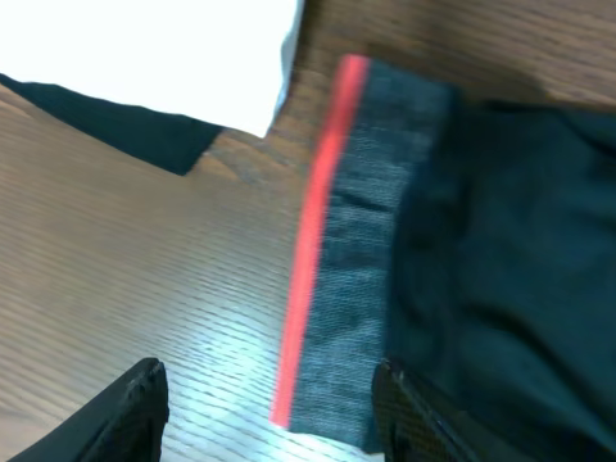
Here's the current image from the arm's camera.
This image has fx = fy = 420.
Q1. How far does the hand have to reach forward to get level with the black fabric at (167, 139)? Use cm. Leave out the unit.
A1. 17

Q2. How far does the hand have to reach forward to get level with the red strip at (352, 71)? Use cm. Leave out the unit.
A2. 17

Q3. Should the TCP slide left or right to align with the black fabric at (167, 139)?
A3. left

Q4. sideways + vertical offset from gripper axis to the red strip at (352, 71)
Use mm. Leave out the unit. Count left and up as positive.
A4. [-44, 51]

